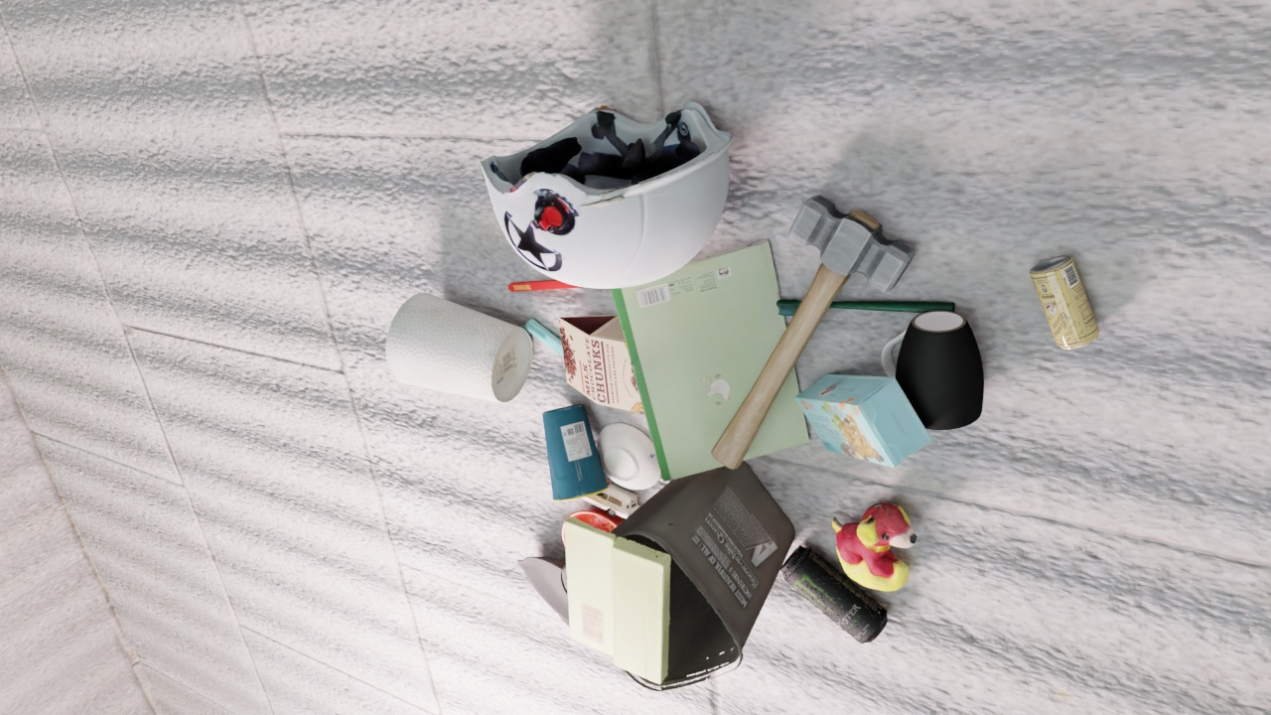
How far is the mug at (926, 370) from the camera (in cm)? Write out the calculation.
Edges: (932, 311), (932, 429)
Physical size parallel to the image plane ≈ 12.0 cm
Size in pixels = 429 − 311 = 118 px
Focal length ≈ 910 px
Depth = focal length × physical size / size in pixels = 910 × 12.0 / 118 = 92.5 cm
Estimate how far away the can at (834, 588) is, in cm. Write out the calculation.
Edges: (789, 557), (881, 631)
Physical size parallel to the image plane ≈ 14.7 cm
Size in pixels = √((881 − 789)² + (631 − 557)²) = 118 px
Depth = focal length × physical size / size in pixels = 910 × 14.7 / 118 = 113.4 cm
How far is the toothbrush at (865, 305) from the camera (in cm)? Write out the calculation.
Edges: (777, 307), (956, 307)
Physical size parallel to the image plane ≈ 18.8 cm
Size in pixels = 956 − 777 = 179 px
Depth = focal length × physical size / size in pixels = 910 × 18.8 / 179 = 95.6 cm
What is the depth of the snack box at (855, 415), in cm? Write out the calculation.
Edges: (832, 374), (896, 466)
Physical size parallel to the image plane ≈ 11.7 cm
Size in pixels = √((896 − 832)² + (466 − 374)²) = 112 px
Depth = focal length × physical size / size in pixels = 910 × 11.7 / 112 = 95.1 cm
